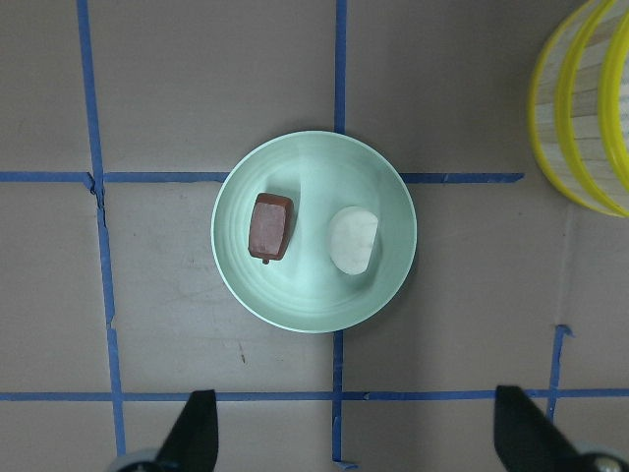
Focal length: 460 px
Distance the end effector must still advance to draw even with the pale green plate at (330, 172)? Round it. Estimated 12 in.
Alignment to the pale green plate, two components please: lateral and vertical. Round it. Slide 0 in left and 3 in up.
